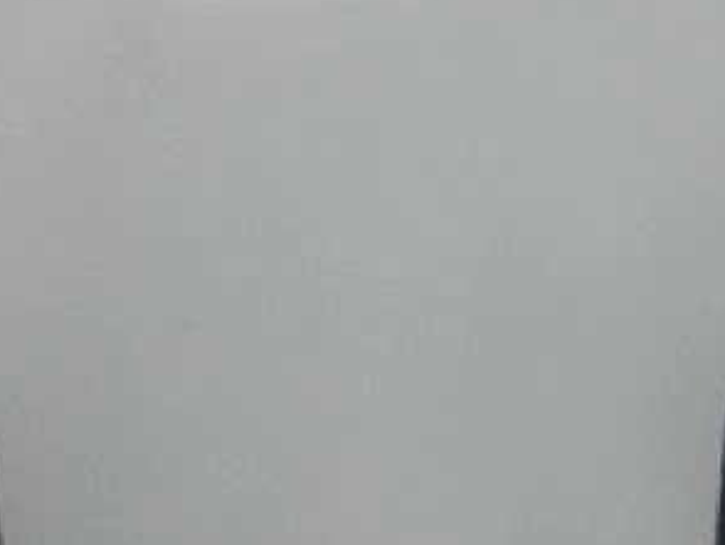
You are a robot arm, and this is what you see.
Find the distance between the table located at (538, 119) and the camera.
Options: 0.273 m | 0.187 m | 0.397 m
0.397 m
how far away is the surface at (33, 65) from the camera in this shot
Options: 0.421 m | 0.888 m | 1.874 m
0.421 m
Give me the depth of the surface at (600, 504).
Options: 0.589 m | 0.107 m | 0.189 m | 0.333 m
0.333 m
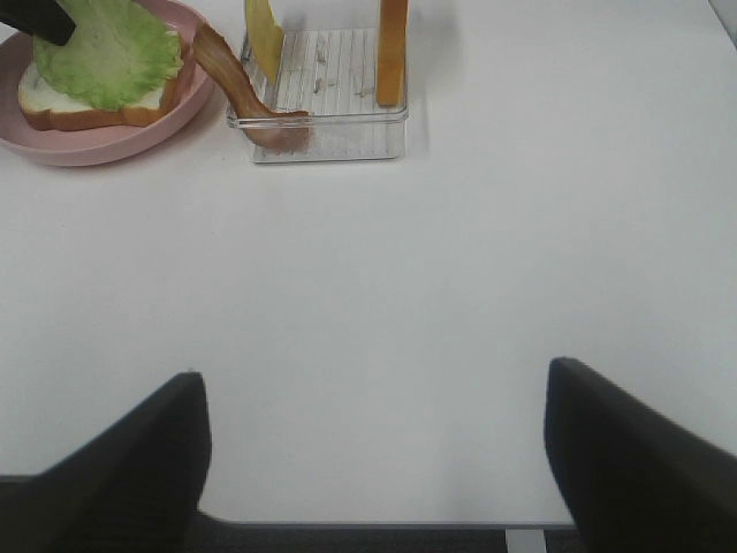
Find the distance between the plate located at (116, 149) and the camera.
Options: 1.640 m | 0.438 m | 0.847 m | 0.226 m
0.438 m
how far away is the surface at (709, 495) from the camera in this shot
Options: 0.070 m | 0.729 m | 0.153 m | 0.334 m
0.070 m
Give me the depth of the surface at (407, 371).
Options: 0.735 m | 1.576 m | 0.343 m
0.343 m
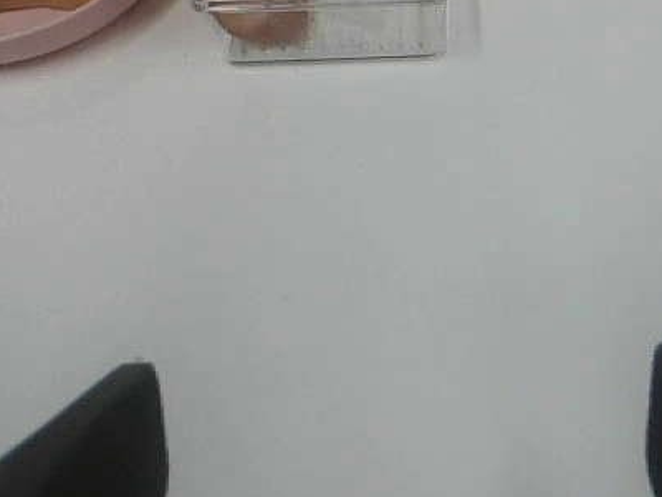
Find the distance between the plate located at (30, 19) and the camera.
Options: 0.477 m | 0.954 m
0.477 m
how far away is the surface at (136, 151) from the camera in this shot
Options: 0.425 m | 0.282 m
0.425 m
Give me the depth of the surface at (58, 116).
Options: 0.899 m | 0.444 m | 1.818 m
0.444 m
